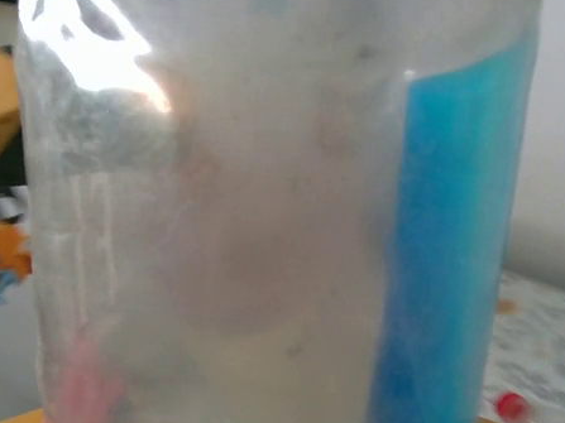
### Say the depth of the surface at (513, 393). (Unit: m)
The surface at (513, 393) is at a depth of 0.546 metres.

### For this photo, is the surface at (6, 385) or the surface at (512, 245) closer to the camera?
Between the surface at (6, 385) and the surface at (512, 245), the one closer to the camera is the surface at (6, 385).

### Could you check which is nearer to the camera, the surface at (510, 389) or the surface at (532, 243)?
Between the surface at (532, 243) and the surface at (510, 389), the nearer to the camera turns out to be the surface at (510, 389).

